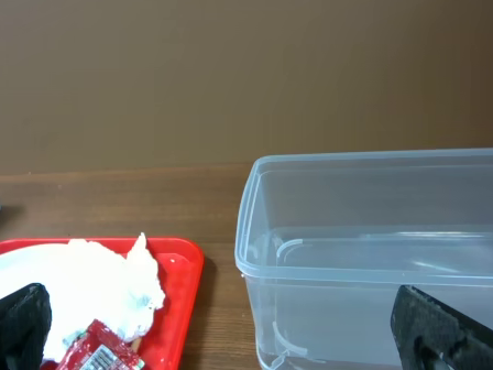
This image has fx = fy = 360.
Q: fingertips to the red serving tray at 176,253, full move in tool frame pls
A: left by 5.3 cm, down by 18.7 cm, forward by 26.2 cm
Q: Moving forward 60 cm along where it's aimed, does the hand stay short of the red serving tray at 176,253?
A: no
